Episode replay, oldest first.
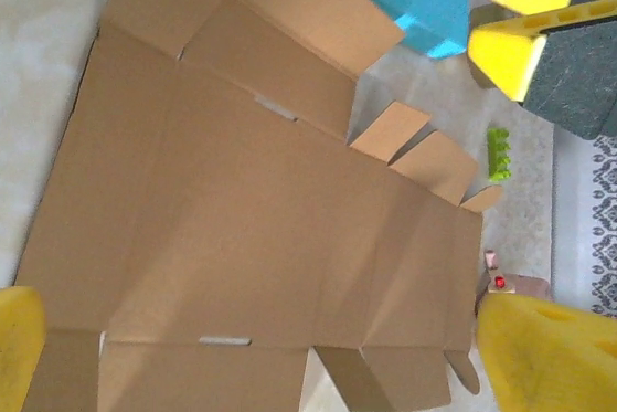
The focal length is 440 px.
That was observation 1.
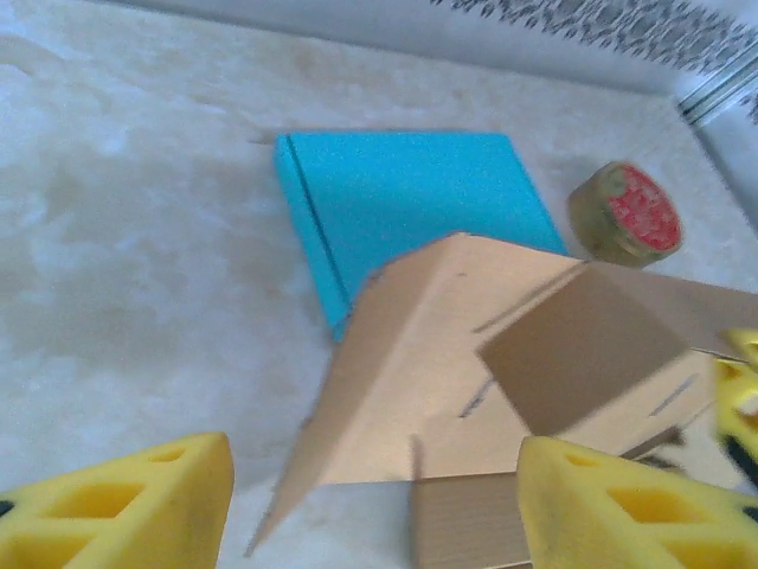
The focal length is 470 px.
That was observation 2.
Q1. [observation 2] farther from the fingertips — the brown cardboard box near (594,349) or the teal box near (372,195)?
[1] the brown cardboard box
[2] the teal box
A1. [2] the teal box

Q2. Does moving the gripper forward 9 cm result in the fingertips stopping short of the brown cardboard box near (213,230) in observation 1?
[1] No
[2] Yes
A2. [2] Yes

